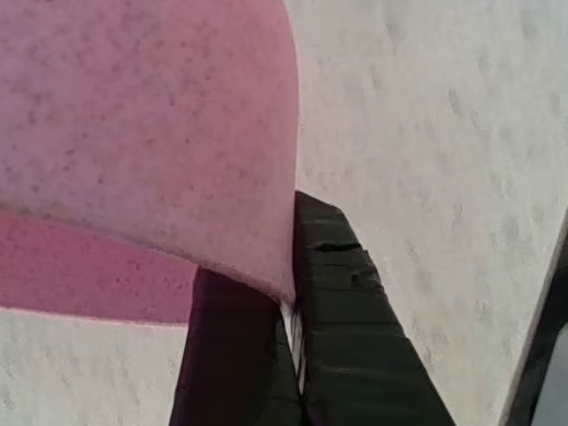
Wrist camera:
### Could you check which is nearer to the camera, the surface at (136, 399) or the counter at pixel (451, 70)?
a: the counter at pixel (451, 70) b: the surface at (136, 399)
a

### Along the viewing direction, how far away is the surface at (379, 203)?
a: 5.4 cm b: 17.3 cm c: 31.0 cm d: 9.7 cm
b

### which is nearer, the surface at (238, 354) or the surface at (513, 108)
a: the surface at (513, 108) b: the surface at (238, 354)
b

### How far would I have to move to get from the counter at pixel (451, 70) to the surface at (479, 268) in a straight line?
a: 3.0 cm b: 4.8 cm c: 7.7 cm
b

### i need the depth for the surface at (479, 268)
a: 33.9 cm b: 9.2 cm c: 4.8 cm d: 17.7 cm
d

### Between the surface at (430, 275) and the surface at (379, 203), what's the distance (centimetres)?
2.3 cm

